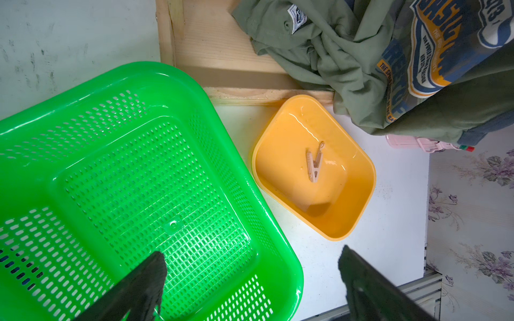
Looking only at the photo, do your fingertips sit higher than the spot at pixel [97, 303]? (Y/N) Y.
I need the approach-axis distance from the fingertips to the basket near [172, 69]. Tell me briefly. 15 cm from the fingertips.
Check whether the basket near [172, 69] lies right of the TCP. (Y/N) N
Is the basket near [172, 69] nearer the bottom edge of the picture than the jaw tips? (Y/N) N.
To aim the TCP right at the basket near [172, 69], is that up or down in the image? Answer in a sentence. Move the hand up.
